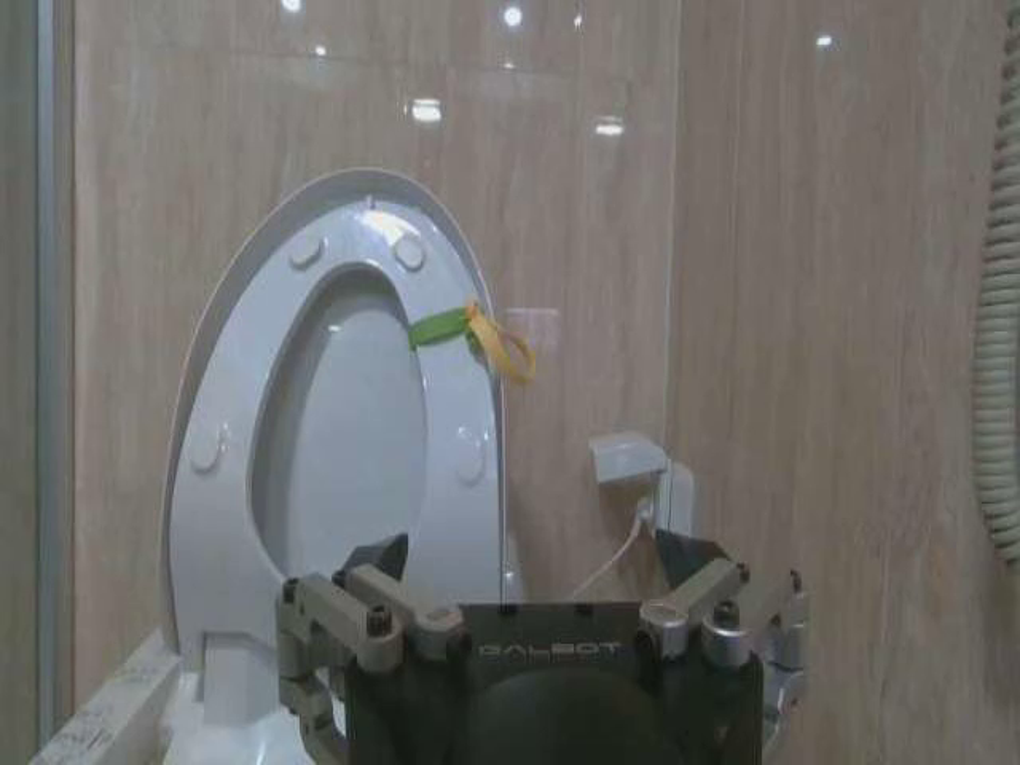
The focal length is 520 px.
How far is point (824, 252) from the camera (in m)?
0.48
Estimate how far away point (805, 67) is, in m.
0.52
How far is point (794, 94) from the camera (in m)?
0.54
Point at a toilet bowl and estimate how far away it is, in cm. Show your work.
Location: (327, 439)
Edge pixels: (168, 472), (502, 443)
Span in pixels = sqrt((502 - 168)**2 + (472 - 443)**2) = 335 px
Real span ~ 37.7 cm
Distance = focal length * real span / span in pixels = 520 * 37.7 / 335 = 58.5 cm
